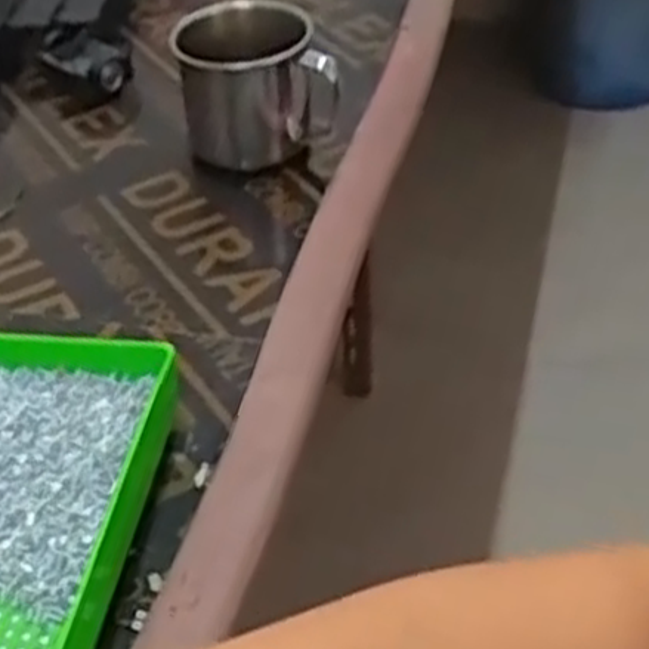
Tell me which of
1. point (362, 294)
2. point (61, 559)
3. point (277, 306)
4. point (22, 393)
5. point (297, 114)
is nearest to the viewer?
point (61, 559)

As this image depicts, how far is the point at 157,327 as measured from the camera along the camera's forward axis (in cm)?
53.6

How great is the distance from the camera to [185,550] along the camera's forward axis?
1.394ft

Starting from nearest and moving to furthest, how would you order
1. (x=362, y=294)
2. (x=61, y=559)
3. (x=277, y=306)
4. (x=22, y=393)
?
1. (x=61, y=559)
2. (x=22, y=393)
3. (x=277, y=306)
4. (x=362, y=294)

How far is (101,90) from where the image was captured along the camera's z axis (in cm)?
70.6

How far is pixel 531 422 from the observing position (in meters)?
1.604

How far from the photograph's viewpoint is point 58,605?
39.2 centimetres

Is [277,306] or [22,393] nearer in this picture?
[22,393]

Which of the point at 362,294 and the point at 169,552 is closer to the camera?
the point at 169,552

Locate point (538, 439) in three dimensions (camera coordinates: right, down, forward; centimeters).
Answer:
(30.2, 16.5, 161.2)

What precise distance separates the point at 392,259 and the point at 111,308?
4.004ft

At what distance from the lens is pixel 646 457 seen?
162.0 centimetres

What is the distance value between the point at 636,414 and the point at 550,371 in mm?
132

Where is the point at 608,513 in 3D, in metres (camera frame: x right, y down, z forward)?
(0.413, 0.279, 1.662)

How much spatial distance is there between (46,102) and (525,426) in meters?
1.047

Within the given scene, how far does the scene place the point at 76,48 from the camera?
0.735m

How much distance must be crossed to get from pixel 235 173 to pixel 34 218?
11.5 centimetres

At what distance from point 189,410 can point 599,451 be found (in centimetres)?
122.2

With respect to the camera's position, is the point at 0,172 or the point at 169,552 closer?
the point at 169,552

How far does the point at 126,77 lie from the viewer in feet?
2.336

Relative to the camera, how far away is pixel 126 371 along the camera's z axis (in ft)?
1.550

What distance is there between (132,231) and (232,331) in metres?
0.108

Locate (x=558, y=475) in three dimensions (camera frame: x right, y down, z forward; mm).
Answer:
(335, 219, 1638)
